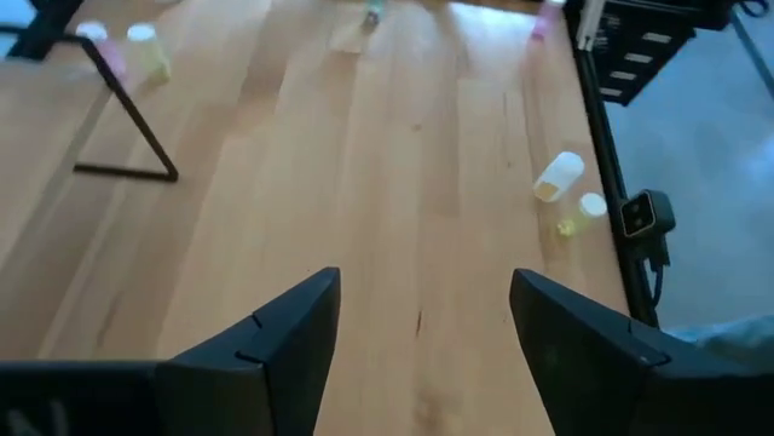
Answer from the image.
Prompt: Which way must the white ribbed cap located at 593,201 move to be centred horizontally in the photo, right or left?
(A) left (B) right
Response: (A)

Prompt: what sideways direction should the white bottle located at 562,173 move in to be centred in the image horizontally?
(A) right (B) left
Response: (B)

